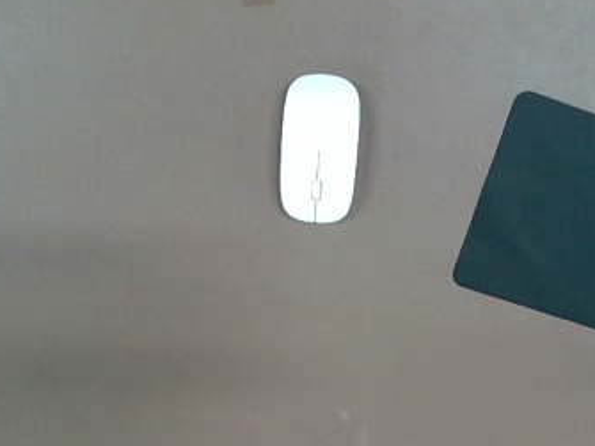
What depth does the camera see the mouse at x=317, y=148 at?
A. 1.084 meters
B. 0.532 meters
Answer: B
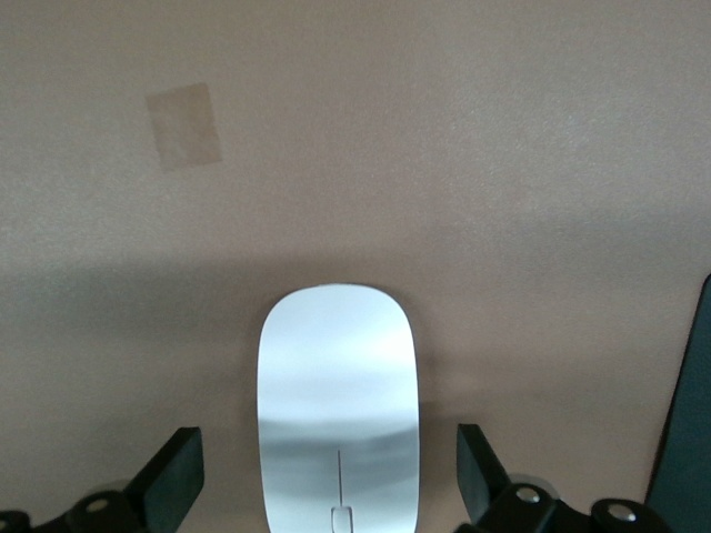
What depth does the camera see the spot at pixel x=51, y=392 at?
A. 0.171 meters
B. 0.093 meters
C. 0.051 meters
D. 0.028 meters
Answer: A
